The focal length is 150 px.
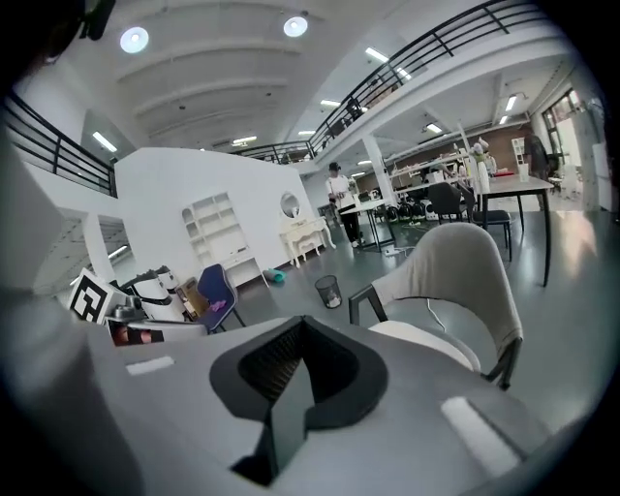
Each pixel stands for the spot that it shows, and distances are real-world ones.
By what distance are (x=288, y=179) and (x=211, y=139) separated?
5133mm

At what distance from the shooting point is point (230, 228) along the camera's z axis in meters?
2.556

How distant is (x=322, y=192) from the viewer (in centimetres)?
609.9

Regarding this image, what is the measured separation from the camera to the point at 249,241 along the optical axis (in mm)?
2745

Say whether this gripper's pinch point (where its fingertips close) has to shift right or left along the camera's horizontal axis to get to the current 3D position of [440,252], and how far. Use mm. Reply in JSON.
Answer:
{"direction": "right", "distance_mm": 462}

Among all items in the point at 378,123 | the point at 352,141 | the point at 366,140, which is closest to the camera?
the point at 378,123

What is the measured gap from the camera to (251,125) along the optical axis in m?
4.973

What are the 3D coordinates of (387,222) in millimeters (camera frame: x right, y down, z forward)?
(1378, -382, 2309)

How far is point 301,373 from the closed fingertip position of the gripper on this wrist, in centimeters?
107.7

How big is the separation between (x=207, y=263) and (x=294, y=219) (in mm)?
1946

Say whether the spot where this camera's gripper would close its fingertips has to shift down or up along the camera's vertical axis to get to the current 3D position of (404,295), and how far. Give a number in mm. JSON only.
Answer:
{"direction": "down", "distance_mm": 150}

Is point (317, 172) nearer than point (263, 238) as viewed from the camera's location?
No

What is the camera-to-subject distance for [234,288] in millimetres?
2599

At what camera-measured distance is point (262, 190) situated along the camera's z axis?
286.9 centimetres

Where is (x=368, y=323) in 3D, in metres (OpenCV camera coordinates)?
(0.491, 0.634, 1.045)

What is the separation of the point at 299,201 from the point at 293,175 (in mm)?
656

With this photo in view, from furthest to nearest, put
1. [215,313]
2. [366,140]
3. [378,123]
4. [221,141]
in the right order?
[221,141] → [366,140] → [378,123] → [215,313]

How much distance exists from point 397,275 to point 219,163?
10.872 ft

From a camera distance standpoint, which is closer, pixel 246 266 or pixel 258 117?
pixel 246 266

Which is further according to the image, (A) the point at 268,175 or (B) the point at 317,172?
(B) the point at 317,172

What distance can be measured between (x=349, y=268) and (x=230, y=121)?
6706 mm

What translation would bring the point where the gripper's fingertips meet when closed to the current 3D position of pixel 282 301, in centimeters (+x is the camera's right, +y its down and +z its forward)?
(-32.7, 70.5, 173.8)

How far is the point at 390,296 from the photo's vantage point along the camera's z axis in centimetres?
51.0

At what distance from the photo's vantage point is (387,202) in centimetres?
338.5

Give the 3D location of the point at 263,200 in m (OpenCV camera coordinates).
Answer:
(-0.921, -0.920, 2.878)

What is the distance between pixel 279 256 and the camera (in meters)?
3.064

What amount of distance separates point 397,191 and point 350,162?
128.60 inches
